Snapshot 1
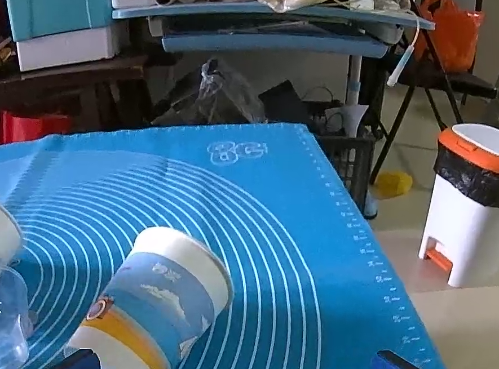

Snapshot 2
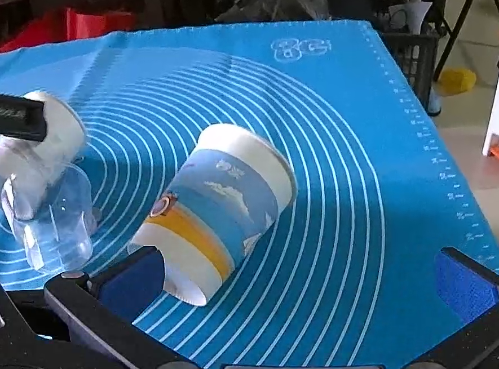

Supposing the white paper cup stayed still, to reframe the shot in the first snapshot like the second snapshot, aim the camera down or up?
Down.
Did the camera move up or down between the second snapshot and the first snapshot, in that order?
Up.
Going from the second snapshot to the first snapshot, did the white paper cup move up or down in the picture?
Down.
